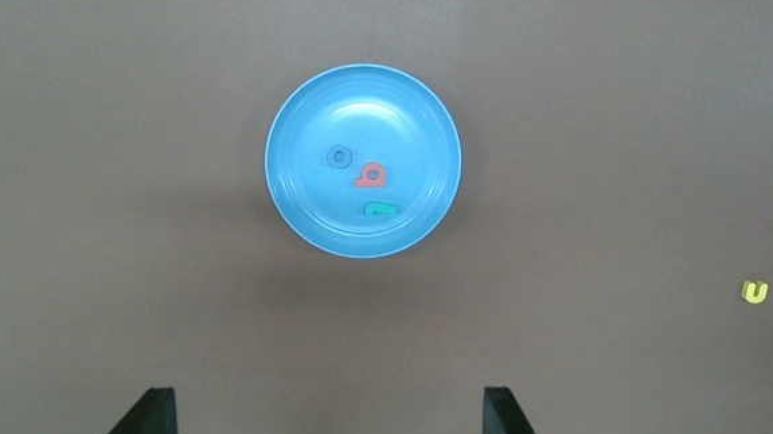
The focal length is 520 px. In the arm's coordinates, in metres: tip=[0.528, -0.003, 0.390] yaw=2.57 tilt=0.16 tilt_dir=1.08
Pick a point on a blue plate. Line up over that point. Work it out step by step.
Blue plate: pixel (362, 152)
Where the gripper would land: (349, 170)
Offset right in the picture ≈ 0.014 m
Offset up in the picture ≈ 0.019 m
Picture right, in the arm's axes = (cos(yaw), sin(yaw)) = (cos(2.57), sin(2.57)) = (-0.841, 0.541)
Picture up, in the arm's axes = (-sin(yaw), cos(yaw)) = (-0.541, -0.841)
Move = offset right × picture right + offset up × picture up = 0.014 × (-0.841, 0.541) + 0.019 × (-0.541, -0.841) = (-0.022, -0.008) m
Target = tip + move = (0.528, -0.003) + (-0.022, -0.008) = (0.506, -0.011) m
Distance to move = √((-0.022)² + (-0.008)²) = 0.023 m
Lined up already (within 0.02 m)? 0.023 ≥ 0.02, so no
